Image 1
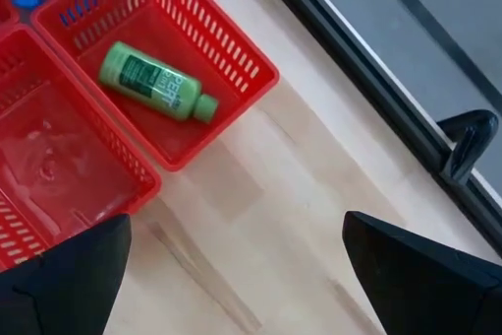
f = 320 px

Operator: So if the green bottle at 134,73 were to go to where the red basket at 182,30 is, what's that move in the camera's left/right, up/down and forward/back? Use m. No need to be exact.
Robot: Right by 0.03 metres; up by 0.05 metres; forward by 0.04 metres.
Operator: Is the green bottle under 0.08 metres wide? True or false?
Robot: True.
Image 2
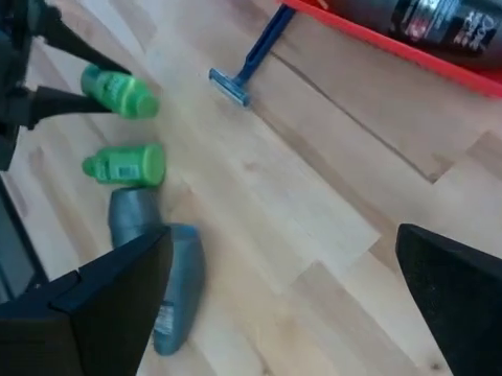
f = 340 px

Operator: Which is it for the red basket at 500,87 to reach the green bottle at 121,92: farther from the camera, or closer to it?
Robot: Farther.
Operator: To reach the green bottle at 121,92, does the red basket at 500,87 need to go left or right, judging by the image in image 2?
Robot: Left.
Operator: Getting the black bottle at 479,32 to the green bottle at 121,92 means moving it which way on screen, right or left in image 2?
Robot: Left.
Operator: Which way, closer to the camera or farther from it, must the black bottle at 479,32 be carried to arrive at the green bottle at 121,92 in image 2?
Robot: Farther.
